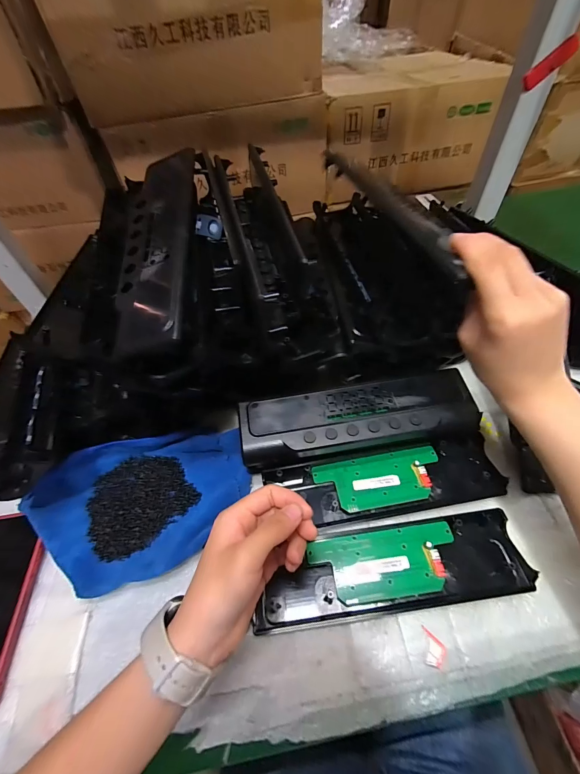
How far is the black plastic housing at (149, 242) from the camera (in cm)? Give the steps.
Endpoints: (166, 157), (146, 357)
Physical size ≈ 18.3 cm
Size in pixels = √((166 - 146)² + (357 - 157)²) = 201 px
Focal length ≈ 320 px
Depth = focal length × physical size / size in pixels = 320 × 18.3 / 201 = 29.1 cm
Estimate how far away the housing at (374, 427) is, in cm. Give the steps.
Endpoints: (241, 441), (474, 401)
Physical size ≈ 25.8 cm
Size in pixels = √((474 - 241)² + (441 - 401)²) = 236 px
Depth = focal length × physical size / size in pixels = 320 × 25.8 / 236 = 35.0 cm
